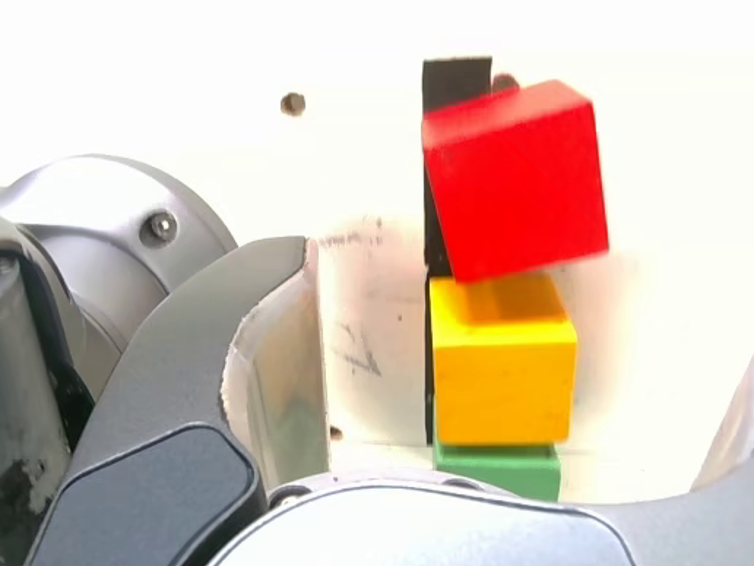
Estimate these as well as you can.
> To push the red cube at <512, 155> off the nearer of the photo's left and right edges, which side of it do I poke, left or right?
Left.
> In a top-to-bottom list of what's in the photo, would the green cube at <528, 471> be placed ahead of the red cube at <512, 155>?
No.
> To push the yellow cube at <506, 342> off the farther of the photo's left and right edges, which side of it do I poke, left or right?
Right.
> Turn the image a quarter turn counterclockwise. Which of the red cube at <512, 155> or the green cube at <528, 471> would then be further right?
The green cube.
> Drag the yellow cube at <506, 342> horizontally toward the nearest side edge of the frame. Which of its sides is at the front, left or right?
Right.
